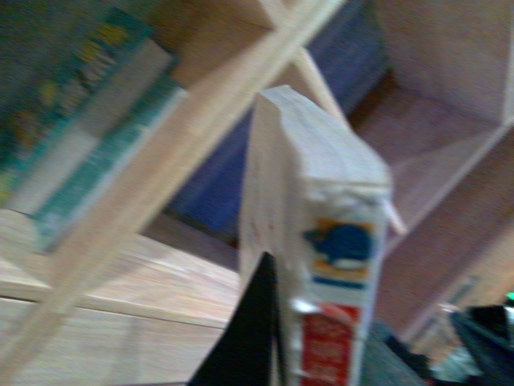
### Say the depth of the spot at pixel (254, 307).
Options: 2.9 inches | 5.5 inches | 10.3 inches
2.9 inches

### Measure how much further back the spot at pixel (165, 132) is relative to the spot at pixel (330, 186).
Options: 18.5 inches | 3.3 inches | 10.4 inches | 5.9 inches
10.4 inches

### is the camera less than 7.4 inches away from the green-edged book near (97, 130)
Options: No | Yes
No

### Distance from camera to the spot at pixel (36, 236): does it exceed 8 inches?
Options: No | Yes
Yes

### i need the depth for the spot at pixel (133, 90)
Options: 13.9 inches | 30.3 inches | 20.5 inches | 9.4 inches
13.9 inches

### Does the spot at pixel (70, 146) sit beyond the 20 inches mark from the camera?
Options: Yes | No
No

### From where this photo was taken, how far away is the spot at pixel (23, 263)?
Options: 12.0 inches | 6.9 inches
12.0 inches

